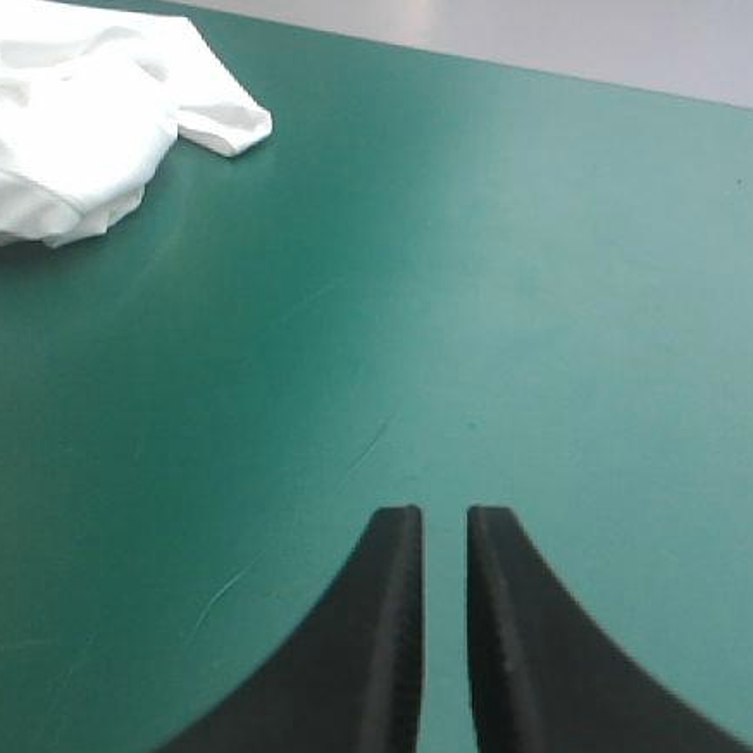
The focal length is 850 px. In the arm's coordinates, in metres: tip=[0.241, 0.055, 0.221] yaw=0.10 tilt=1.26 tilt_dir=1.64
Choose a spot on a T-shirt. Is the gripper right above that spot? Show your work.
T-shirt: pixel (16, 118)
Spot straight below the gripper: below the image
Gap right in the image ≈ -0.182 m
Gap up in the image ≈ 0.285 m
Image right, in the arm's axes = (cos(yaw), sin(yaw)) = (cos(0.10), sin(0.10)) = (0.995, 0.100)
Image up, in the arm's axes = (-sin(yaw), cos(yaw)) = (-0.100, 0.995)
Move = gap right × image right + gap up × image up = -0.182 × (0.995, 0.100) + 0.285 × (-0.100, 0.995) = (-0.210, 0.265) m
New position = tip + move = (0.241, 0.055) + (-0.210, 0.265) = (0.031, 0.320) m
Length of the move = √((-0.210)² + 0.265²) = 0.338 m
Lined up (within 0.02 m)? 0.338 ≥ 0.02, so no
